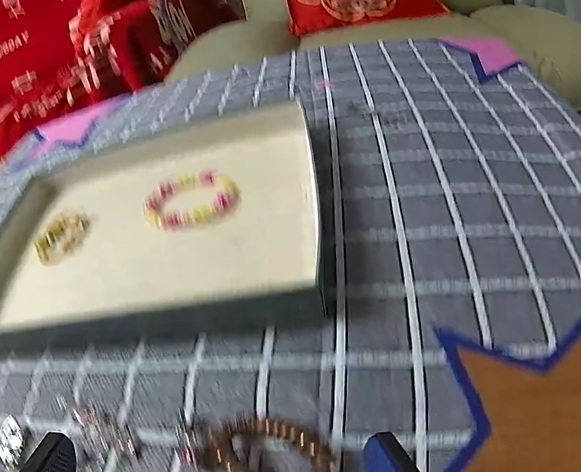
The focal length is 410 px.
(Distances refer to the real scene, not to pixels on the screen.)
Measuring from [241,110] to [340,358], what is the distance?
9.41 inches

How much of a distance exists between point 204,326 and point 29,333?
0.120 m

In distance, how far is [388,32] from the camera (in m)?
0.836

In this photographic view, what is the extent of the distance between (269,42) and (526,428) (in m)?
0.866

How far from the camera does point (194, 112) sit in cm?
44.9

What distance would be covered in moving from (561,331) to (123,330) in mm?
248

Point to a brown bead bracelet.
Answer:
(272, 470)

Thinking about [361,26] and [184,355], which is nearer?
[184,355]

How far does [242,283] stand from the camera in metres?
0.246

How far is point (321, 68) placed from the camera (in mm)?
466

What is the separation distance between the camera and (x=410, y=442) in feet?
0.534

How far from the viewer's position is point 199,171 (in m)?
0.347

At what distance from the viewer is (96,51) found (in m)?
0.853

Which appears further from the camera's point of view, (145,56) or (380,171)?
(145,56)

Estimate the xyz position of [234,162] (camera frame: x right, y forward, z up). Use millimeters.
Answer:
(-46, 347, 63)

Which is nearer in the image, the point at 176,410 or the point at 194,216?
the point at 176,410

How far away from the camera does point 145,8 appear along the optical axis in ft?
3.057

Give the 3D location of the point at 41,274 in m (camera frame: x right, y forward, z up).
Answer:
(-0.205, 0.299, -0.025)
